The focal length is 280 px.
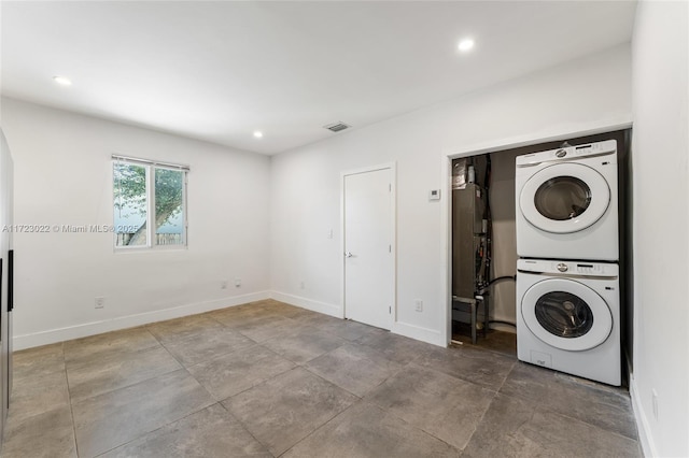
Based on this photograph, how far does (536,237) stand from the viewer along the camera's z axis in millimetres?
2467

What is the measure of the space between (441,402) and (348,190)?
8.93 ft

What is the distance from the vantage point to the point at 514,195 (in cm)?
357

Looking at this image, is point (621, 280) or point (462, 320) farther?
point (462, 320)

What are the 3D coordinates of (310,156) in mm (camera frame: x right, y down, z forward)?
(-541, -1159, 4492)

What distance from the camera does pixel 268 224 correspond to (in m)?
5.22

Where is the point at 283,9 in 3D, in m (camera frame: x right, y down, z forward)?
(-0.39, -1.39, 1.78)

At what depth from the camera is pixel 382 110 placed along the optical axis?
3.26m

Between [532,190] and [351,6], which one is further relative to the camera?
[532,190]

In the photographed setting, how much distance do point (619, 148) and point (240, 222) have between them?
16.3 feet

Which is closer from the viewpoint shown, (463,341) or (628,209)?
(628,209)

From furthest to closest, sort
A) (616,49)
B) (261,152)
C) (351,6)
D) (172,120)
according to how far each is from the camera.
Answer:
(261,152)
(172,120)
(616,49)
(351,6)

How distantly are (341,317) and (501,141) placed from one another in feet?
9.56

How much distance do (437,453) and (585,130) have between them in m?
2.57

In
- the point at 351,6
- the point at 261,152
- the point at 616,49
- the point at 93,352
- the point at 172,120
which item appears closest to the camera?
the point at 351,6

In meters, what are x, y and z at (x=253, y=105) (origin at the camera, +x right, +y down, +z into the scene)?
(-1.01, -1.38, 3.14)

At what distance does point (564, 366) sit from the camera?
2344 mm

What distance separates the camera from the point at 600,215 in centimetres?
220

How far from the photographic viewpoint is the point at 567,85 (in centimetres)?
233

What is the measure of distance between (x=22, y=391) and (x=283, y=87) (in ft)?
10.8

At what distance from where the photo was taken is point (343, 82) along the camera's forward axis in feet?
8.71

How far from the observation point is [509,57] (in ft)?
7.43

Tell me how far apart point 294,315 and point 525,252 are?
307cm
